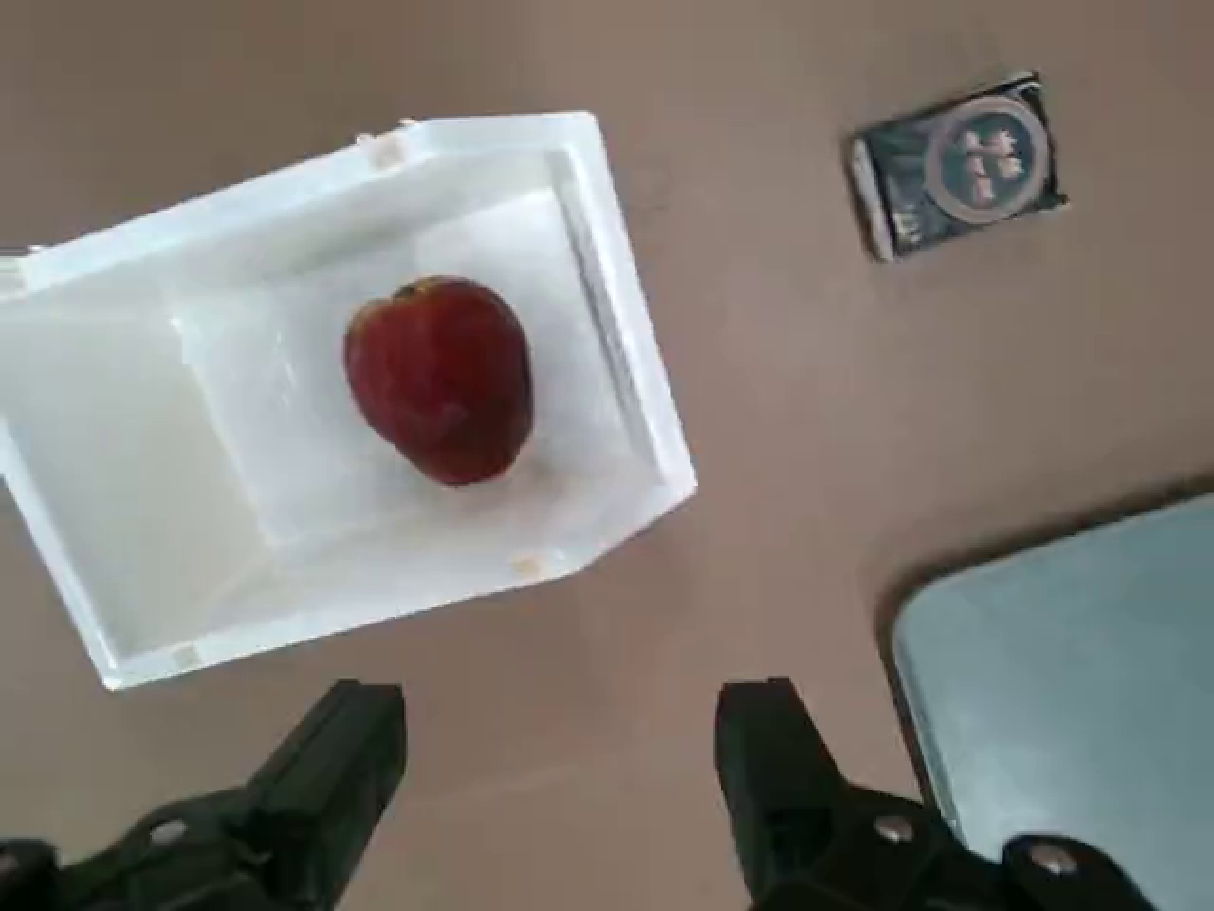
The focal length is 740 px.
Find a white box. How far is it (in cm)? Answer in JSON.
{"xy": [217, 511], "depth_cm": 34.8}
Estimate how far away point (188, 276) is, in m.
0.290
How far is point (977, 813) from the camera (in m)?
0.396
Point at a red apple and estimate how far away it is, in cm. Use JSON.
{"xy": [437, 352], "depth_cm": 27.7}
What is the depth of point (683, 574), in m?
0.372
